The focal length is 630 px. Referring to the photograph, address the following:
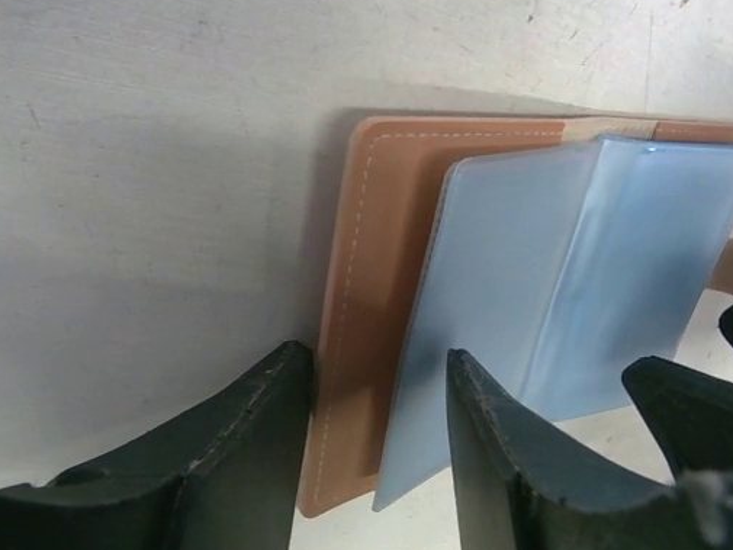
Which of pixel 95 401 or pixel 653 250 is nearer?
pixel 95 401

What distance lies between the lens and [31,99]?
101 mm

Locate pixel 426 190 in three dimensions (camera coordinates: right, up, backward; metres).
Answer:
(0.013, 0.018, -0.135)

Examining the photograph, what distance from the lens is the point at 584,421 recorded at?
240 millimetres

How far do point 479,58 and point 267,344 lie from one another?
0.263ft

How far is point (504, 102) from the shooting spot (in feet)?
0.48

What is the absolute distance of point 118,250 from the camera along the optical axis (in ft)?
0.39

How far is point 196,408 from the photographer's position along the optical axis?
0.10 m

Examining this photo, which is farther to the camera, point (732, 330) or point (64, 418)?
point (732, 330)

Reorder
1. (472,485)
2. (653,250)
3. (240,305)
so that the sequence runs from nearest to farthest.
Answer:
1. (472,485)
2. (240,305)
3. (653,250)

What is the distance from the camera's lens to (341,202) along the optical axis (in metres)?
0.13

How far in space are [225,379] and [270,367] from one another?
0.083ft

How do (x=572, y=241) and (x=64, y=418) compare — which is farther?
(x=572, y=241)

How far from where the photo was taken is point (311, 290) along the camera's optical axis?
0.14m

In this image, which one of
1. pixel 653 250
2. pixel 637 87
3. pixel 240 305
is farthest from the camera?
pixel 653 250

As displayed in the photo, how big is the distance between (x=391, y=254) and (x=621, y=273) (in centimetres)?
8.4

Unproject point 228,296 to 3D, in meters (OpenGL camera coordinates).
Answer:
(-0.029, -0.005, -0.135)

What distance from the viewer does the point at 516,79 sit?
0.14 m

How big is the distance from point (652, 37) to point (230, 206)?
117 mm

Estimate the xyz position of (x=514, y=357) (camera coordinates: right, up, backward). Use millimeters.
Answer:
(42, -24, -176)

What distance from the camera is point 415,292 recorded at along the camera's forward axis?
5.74 inches

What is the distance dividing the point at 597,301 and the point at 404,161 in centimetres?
8.8

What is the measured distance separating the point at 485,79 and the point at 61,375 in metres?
0.11
